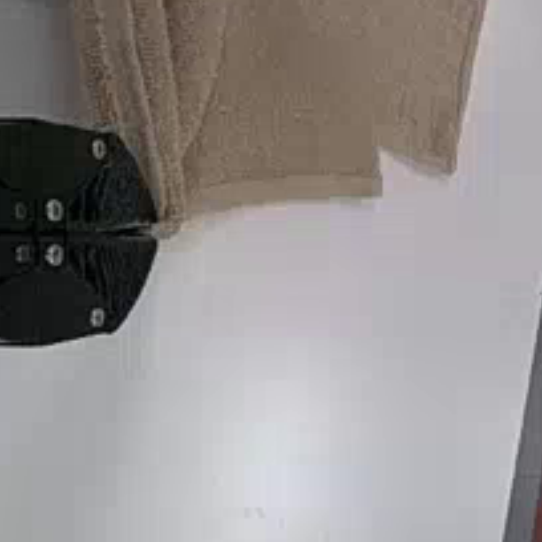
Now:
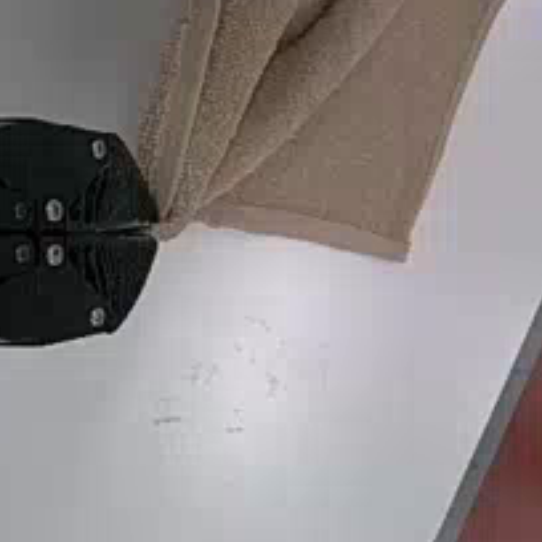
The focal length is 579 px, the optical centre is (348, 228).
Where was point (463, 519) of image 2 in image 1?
out of view
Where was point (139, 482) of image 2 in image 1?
out of view
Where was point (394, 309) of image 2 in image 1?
[385, 461]
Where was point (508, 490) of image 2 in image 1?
out of view
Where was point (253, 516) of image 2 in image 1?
out of view
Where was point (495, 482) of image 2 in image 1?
out of view
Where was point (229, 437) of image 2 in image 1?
out of view
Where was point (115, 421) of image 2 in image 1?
out of view
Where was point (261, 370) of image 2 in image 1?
out of view
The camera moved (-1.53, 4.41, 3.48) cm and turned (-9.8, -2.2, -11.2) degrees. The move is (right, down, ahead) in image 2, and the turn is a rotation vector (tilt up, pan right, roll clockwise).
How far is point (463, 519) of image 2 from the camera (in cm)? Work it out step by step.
Match in image 1: out of view, so can't triangulate
Depth ~ 216.6 cm
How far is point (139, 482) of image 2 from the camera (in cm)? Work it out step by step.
Match in image 1: out of view, so can't triangulate
Depth ~ 32.7 cm
